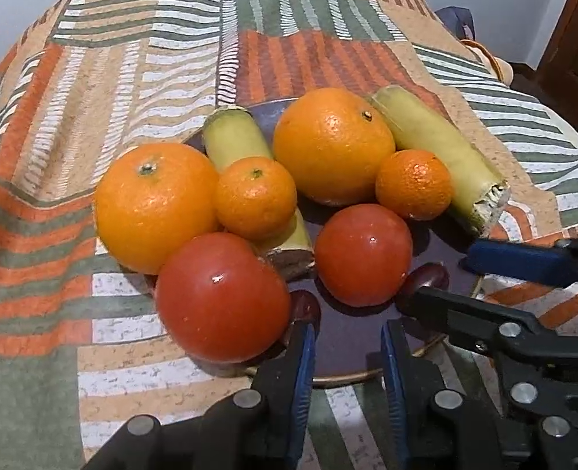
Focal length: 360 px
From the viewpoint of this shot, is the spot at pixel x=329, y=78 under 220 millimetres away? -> no
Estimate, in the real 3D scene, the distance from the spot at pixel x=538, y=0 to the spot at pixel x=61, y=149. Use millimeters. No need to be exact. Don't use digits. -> two thousand one hundred eighty-two millimetres
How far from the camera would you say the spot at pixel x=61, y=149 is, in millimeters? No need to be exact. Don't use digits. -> two hundred thirty-five millimetres
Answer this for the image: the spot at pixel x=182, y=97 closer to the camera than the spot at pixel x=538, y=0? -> yes
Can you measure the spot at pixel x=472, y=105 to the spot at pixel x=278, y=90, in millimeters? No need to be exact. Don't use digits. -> one hundred seventy-five millimetres
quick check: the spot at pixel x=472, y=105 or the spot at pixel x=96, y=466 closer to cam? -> the spot at pixel x=96, y=466
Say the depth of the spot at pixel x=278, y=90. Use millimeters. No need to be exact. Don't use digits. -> two hundred seventy-two millimetres
